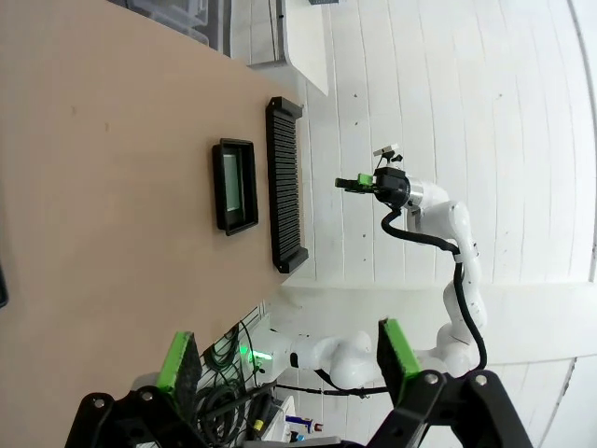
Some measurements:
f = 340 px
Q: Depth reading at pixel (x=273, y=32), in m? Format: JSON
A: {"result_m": 2.01}
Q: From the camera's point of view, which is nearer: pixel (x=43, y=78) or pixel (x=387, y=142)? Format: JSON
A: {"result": "pixel (x=43, y=78)"}
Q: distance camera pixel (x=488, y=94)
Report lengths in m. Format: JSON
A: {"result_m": 1.61}
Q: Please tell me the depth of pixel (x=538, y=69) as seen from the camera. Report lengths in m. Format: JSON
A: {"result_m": 1.46}
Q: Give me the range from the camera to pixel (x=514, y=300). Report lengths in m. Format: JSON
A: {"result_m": 1.70}
